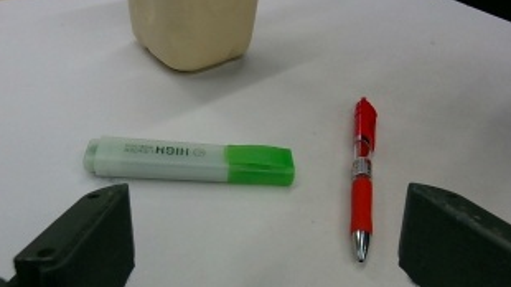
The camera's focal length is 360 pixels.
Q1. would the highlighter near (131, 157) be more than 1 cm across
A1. Yep.

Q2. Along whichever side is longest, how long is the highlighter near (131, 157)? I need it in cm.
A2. 12.1 cm.

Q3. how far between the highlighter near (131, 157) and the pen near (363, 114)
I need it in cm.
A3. 16.7 cm.

